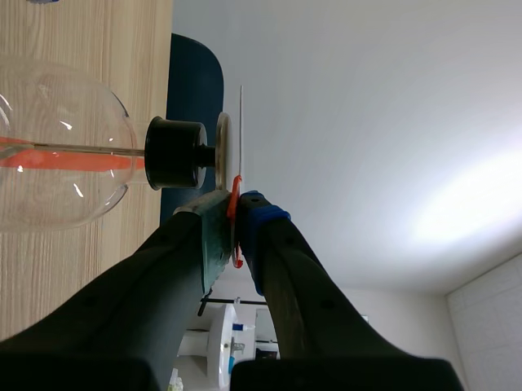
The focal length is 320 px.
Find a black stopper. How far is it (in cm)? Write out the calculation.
Position in the image: (178, 155)
Edge pixels: (144, 153), (214, 153)
Size in pixels = 214 - 144 = 70 px
Real size ~ 3.3 cm
Depth = focal length * real size / size in pixels = 320 * 3.3 / 70 = 15.1 cm
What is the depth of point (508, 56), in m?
0.914
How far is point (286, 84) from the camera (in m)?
1.043
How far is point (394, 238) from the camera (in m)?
1.784
